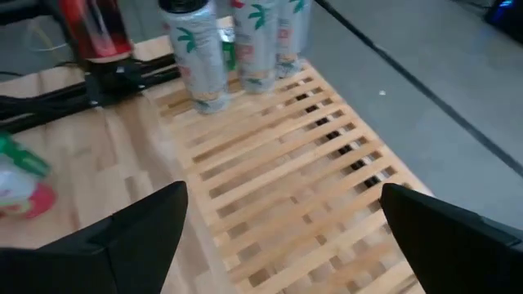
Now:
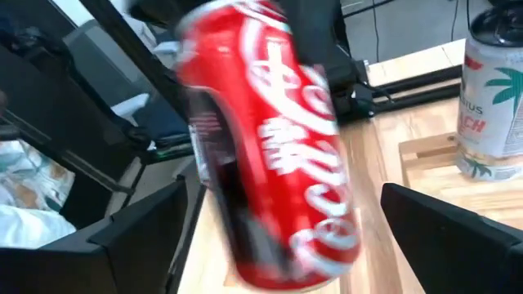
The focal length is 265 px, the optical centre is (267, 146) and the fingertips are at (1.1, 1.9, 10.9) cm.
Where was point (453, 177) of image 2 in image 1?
[194, 116]
